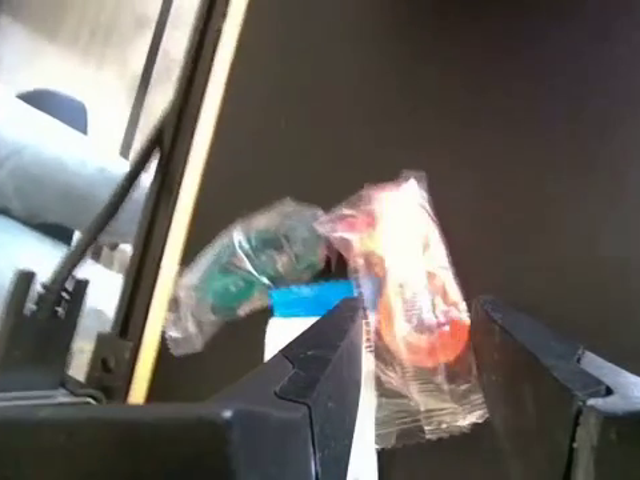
Prompt: Does reaching the blue-and-white mini bar at (x=311, y=300) mean moving the hand left or right?
Response: left

Prompt: Is the greenish packet at (x=244, y=267) located at the right of the gripper, in this picture?
Response: No

Prompt: please estimate depth for the blue-and-white mini bar at (x=311, y=300)
(in centimeters) Digits only.
Response: 12.8

